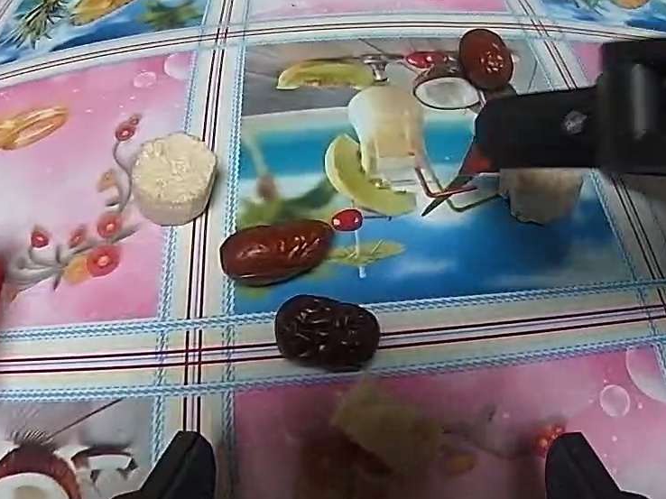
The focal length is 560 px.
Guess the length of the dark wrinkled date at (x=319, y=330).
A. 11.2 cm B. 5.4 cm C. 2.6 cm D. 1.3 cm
C.
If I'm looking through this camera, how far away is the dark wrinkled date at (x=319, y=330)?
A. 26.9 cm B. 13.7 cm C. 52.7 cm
B.
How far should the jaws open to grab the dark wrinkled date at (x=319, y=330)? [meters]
0.017 m
